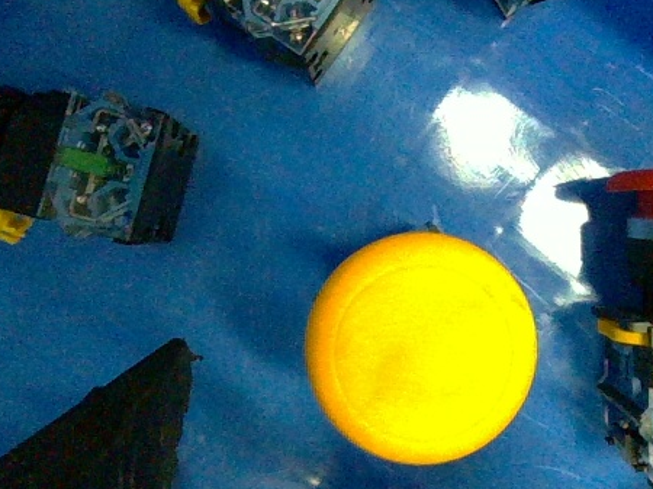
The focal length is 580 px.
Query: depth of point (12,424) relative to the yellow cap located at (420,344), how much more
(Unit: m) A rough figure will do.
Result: approx. 0.09 meters
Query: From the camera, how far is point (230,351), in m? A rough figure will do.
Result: approx. 0.17 meters
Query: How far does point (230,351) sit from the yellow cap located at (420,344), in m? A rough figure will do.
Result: approx. 0.09 meters
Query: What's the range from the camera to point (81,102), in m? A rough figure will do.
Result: approx. 0.14 meters
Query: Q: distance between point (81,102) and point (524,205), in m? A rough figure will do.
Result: approx. 0.12 meters
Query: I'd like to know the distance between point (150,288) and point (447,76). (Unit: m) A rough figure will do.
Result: approx. 0.10 meters
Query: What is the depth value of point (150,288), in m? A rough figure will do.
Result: approx. 0.17 meters
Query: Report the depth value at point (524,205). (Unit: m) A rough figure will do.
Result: approx. 0.16 meters
